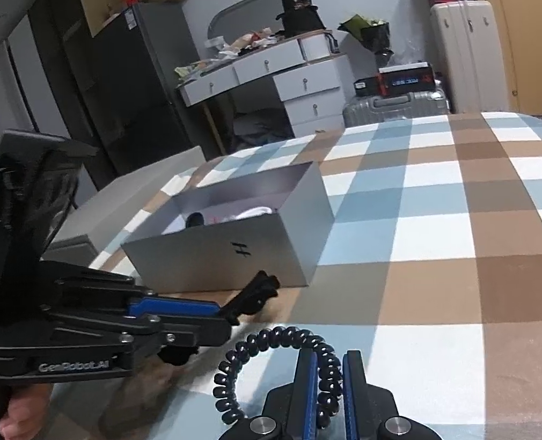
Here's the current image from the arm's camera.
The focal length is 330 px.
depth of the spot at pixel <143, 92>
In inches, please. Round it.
roughly 78in
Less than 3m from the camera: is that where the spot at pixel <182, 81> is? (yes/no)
yes
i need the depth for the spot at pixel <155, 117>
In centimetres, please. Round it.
roughly 205cm
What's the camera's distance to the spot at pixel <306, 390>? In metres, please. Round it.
roughly 0.09m
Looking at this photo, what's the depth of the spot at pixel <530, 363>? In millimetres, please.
roughly 115mm
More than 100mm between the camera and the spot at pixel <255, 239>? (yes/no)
yes
